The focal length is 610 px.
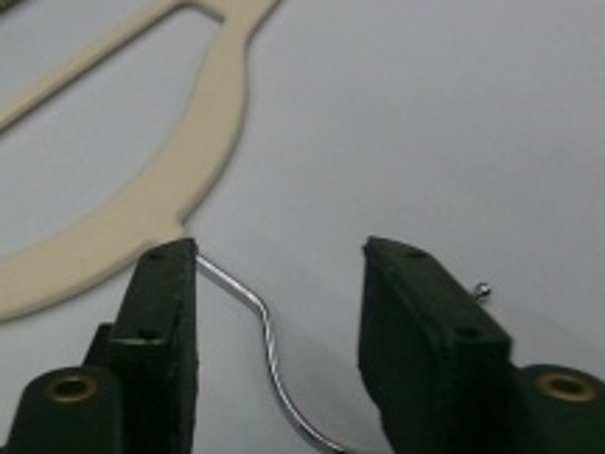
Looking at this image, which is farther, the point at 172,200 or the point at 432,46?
the point at 432,46

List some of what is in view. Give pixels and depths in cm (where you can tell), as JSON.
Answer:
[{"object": "hanger", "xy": [99, 245]}, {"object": "hook", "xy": [273, 365], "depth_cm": 12.9}]

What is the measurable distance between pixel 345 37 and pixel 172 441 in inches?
5.91

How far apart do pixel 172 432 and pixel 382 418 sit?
3.3 cm

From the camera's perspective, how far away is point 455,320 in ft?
0.247

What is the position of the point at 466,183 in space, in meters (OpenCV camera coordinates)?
(0.040, -0.011, 0.160)

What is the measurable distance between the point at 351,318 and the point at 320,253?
0.018m

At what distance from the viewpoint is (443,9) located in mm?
200

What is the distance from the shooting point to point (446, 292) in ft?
0.270

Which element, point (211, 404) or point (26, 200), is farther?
point (26, 200)

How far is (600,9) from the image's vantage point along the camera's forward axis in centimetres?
19.9

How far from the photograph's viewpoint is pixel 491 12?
7.82 inches

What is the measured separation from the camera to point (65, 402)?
2.49 inches

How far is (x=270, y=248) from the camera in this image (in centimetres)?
14.8

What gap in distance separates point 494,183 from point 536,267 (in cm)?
2.5

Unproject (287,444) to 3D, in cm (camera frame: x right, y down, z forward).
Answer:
(-0.3, 4.4, 12.1)

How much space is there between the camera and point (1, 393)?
12.5cm
